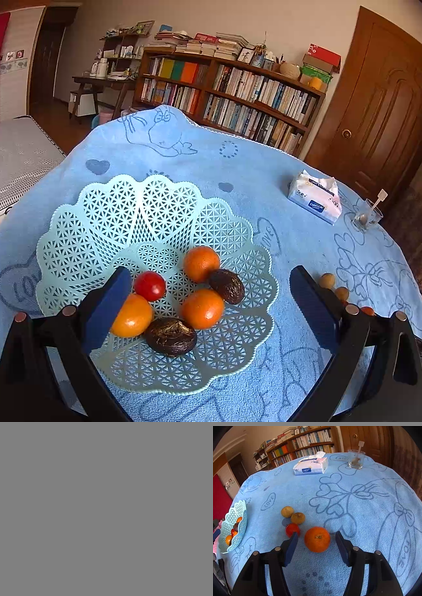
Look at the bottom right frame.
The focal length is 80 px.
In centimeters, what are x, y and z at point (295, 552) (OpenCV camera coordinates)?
(-3.8, 7.1, 12.4)

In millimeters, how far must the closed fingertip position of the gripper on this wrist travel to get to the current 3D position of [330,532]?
24

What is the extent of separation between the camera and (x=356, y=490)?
0.186 metres

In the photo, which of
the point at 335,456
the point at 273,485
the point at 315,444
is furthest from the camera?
the point at 315,444

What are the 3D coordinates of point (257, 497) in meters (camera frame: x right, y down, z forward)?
(-0.268, -0.068, 0.288)

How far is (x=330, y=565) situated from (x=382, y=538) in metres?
0.101

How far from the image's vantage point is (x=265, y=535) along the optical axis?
0.517 ft

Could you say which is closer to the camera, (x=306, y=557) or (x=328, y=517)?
(x=306, y=557)

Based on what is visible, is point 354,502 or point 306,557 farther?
point 354,502

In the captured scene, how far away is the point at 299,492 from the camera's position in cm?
23.0

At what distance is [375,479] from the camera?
19.8 centimetres

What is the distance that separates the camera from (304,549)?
0.125 m

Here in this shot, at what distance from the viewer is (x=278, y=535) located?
0.153 metres

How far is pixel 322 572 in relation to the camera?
9.6 centimetres

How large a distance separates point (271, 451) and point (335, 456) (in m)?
1.871

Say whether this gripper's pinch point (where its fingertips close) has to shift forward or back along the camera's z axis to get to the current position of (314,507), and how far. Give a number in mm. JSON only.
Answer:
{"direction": "forward", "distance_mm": 51}

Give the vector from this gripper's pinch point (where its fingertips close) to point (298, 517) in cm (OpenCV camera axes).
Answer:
(-3.6, -2.6, 1.9)

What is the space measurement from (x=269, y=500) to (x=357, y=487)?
0.926ft

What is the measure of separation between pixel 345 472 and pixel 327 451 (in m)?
1.038

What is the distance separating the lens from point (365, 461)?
0.962 ft

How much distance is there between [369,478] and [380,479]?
0.046m

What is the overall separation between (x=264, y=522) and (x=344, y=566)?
0.212m

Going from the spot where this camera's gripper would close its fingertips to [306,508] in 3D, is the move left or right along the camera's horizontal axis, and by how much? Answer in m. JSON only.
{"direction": "left", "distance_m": 0.024}

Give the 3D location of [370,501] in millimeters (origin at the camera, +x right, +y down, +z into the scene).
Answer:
(123, -24, 153)

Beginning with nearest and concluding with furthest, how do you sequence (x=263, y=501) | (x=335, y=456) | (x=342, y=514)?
(x=342, y=514), (x=263, y=501), (x=335, y=456)

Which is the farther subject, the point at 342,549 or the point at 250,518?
the point at 250,518

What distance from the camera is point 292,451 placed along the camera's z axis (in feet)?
3.756
